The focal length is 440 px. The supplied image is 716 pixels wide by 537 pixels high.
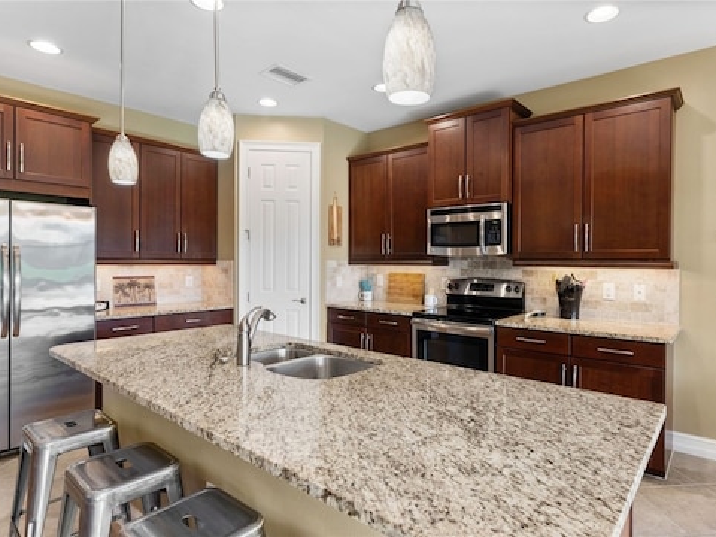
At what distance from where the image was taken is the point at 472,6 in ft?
7.85

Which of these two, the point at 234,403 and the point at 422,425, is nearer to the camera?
the point at 422,425

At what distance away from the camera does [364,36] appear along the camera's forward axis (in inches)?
108

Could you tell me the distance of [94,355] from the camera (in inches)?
80.2

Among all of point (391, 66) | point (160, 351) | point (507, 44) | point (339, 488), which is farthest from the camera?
point (507, 44)

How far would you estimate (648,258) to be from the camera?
274cm

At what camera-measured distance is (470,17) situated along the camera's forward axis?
2.49 meters

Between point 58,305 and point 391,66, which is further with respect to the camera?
point 58,305

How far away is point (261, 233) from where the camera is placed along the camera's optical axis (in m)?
4.21

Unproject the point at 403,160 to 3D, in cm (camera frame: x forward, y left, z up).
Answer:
(412, -44, 103)

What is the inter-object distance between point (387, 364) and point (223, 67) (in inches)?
101

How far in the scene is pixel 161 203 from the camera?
4.12 m

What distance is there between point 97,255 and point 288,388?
2.99 metres

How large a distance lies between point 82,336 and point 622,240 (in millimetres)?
3869

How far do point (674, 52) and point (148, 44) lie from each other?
3516mm

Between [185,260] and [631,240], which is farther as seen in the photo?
[185,260]

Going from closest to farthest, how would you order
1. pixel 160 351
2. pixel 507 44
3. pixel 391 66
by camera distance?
pixel 391 66
pixel 160 351
pixel 507 44

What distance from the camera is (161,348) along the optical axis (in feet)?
7.15

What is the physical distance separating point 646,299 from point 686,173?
894 mm

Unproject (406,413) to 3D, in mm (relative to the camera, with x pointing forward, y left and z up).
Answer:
(1236, -140, -415)

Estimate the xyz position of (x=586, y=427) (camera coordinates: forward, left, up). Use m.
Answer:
(1.11, -0.60, -0.42)

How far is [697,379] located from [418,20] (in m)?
3.08

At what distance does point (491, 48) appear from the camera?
2.85 metres
